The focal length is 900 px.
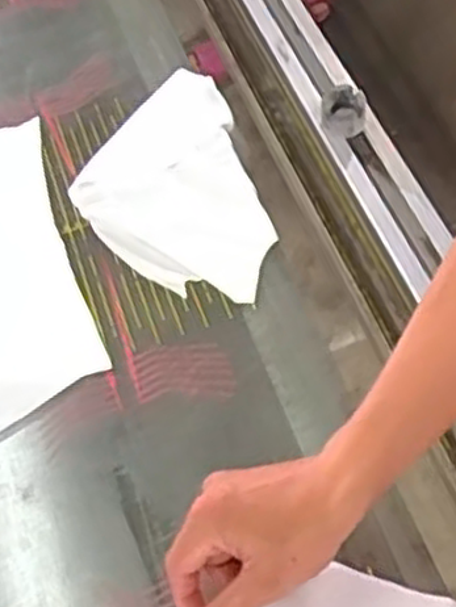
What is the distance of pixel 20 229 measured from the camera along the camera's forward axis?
779mm

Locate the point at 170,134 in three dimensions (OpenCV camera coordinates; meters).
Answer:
(-0.052, -0.152, 0.801)

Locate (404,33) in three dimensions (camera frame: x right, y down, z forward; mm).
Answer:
(390, -598, 1961)

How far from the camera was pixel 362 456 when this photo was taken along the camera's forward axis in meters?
0.518

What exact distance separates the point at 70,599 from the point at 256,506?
0.155 meters

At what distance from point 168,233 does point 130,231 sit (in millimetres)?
32

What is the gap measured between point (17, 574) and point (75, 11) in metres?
0.578

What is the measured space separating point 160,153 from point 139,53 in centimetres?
15.5

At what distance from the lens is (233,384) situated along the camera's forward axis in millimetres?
672

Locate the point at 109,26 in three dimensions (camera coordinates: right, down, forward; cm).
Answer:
(-12.3, -28.7, 92.3)

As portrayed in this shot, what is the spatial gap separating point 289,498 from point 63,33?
22.65 inches

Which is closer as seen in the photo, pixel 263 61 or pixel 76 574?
pixel 76 574

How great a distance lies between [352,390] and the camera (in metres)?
1.481

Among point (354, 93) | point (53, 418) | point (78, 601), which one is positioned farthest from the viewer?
point (354, 93)

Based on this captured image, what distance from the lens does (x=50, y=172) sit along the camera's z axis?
2.633 ft

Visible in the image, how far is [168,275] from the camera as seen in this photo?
728mm

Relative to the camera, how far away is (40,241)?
2.513 feet

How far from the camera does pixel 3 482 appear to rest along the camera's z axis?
650 millimetres

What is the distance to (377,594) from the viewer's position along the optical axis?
1.906ft

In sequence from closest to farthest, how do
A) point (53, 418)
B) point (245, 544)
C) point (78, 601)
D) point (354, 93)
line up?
1. point (245, 544)
2. point (78, 601)
3. point (53, 418)
4. point (354, 93)

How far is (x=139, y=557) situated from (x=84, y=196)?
315mm
